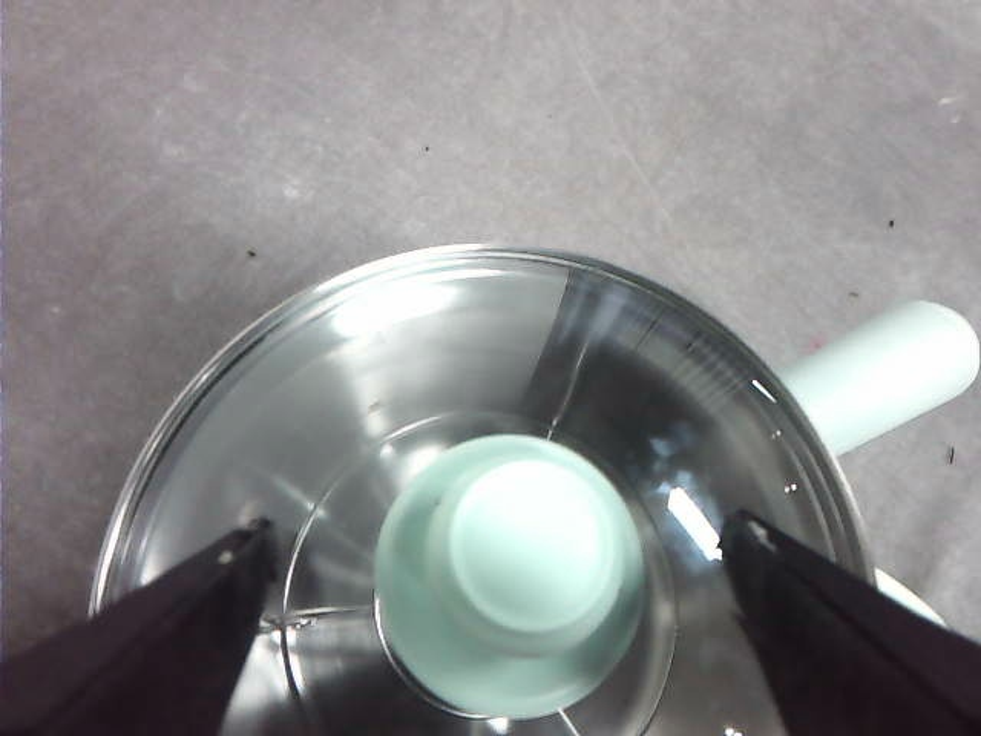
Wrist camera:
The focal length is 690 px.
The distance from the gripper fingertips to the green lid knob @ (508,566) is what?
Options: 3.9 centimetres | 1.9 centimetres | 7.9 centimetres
1.9 centimetres
